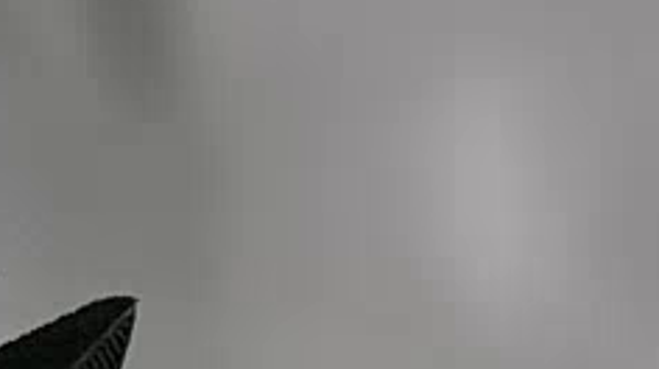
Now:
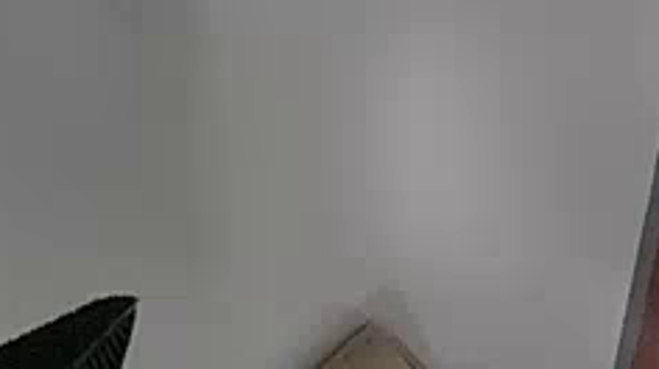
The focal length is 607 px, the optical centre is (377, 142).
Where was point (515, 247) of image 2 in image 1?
[567, 335]
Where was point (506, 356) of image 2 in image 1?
out of view
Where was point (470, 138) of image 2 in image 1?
[513, 213]
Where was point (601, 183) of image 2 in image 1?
out of view
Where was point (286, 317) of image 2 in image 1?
out of view
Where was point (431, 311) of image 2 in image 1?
out of view
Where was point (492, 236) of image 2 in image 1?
[540, 323]
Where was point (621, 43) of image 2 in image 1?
out of view
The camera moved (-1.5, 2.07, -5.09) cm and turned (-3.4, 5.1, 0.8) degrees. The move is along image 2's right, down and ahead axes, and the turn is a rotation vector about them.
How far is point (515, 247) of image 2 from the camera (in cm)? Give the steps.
In image 1: (567, 335)
Lens distortion: small
Corrected for the turn = (567, 335) rotated by (3.4, -5.1, -0.8) degrees = (509, 290)
Disparity in y = 290 - 247 = 43 px
Pixels from centre = 290 - 142 = 148 px
Depth = (focal length * move down - pixels from centre * move ahead) / disparity = (607 * 2.07 - 148 * (-5.09)) / 43 = (1256.49 - (-753.32)) / 43 = 2009.81 / 43 = 46.7 cm
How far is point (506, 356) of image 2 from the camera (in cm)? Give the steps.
In image 1: out of view, so can't triangulate
Depth by eye: about 52.2 cm
